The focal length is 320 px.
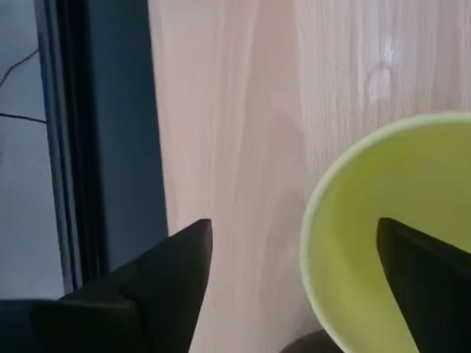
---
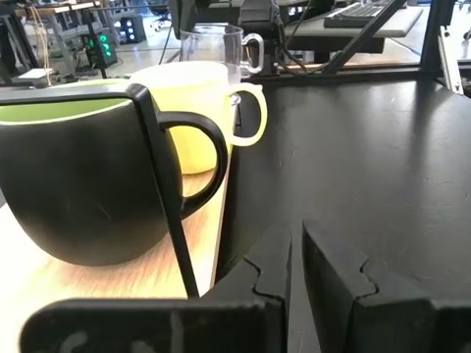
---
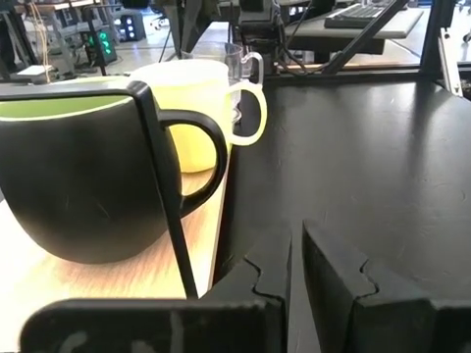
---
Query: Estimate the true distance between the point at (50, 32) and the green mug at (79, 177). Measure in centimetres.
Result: 445.7 centimetres
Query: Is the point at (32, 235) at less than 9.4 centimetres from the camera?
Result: no
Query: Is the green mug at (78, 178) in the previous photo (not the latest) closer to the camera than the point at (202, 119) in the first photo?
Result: yes
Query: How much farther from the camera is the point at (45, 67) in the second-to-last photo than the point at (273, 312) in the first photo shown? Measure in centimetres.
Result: 359.1 centimetres
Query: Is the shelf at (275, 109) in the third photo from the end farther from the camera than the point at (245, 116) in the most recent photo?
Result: no
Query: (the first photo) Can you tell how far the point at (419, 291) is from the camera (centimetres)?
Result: 7.7 centimetres
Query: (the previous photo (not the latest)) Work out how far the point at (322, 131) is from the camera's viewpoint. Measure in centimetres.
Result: 47.2 centimetres
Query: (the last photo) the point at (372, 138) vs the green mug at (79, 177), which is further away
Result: the point at (372, 138)
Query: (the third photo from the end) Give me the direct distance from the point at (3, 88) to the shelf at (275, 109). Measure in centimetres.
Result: 175.8 centimetres
